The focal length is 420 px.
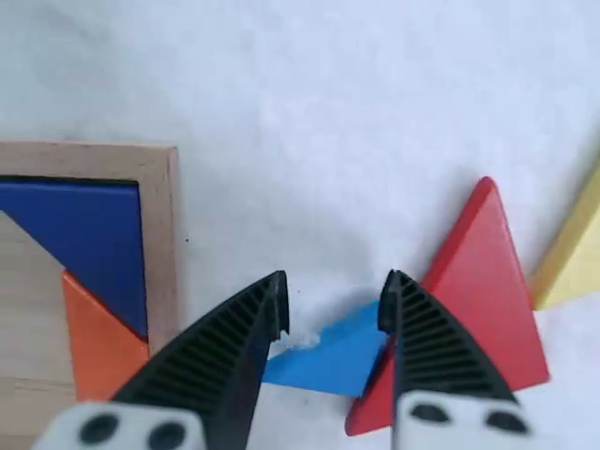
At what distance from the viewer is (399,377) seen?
3.39 inches

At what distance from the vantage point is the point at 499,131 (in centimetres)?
11.9

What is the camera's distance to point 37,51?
0.12 m

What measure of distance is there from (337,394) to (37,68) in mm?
131

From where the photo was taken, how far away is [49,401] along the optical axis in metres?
0.15

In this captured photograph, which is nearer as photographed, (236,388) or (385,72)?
(236,388)

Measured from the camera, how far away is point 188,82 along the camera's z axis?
0.12 meters

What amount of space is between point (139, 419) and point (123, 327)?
0.215 ft

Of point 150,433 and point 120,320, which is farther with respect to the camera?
point 120,320

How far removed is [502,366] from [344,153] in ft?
0.27

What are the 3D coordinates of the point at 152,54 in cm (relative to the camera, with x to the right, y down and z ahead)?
(-4.2, -4.6, 11.5)

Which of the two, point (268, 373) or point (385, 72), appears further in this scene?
point (268, 373)

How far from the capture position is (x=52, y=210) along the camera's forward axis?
0.398 ft

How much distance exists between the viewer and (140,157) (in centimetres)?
11.7

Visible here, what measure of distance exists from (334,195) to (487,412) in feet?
0.23

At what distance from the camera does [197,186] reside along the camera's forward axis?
4.94 inches

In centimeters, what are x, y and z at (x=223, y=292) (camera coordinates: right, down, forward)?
(-2.7, 2.2, 13.6)

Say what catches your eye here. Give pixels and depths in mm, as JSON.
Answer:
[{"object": "red triangle", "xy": [478, 281], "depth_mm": 125}]
